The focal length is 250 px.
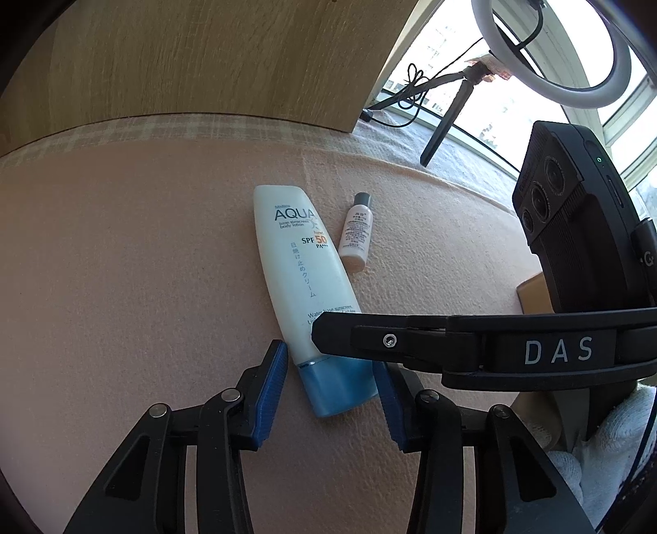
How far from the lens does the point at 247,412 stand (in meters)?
0.072

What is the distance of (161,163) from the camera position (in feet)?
0.509

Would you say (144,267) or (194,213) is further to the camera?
(194,213)

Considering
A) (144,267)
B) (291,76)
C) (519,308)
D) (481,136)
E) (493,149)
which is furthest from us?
(493,149)

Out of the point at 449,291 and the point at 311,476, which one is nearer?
the point at 311,476

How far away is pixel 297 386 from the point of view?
0.429 ft

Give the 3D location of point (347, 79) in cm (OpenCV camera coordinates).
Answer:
(1.9, -21.7, 21.1)

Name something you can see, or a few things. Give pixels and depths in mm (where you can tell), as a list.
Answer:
- white AQUA sunscreen tube (295, 262): 132 mm
- ring light (554, 92)
- small pinkish bottle (357, 236): 169 mm
- cardboard box (534, 291): 251 mm
- wooden board (185, 61)
- pink cloth (123, 246): 120 mm

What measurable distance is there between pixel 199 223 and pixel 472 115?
2.051 feet

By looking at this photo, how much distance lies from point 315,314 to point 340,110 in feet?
0.800

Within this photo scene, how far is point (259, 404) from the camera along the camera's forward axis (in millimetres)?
75

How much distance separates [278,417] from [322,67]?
303mm

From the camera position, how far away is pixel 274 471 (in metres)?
0.104

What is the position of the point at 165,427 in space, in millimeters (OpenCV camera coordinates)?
(-51, 46, 56)

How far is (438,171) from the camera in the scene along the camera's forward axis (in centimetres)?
32.9

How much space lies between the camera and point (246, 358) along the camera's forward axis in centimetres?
12.7

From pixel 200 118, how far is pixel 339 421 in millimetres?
288

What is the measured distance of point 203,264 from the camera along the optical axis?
0.139 m
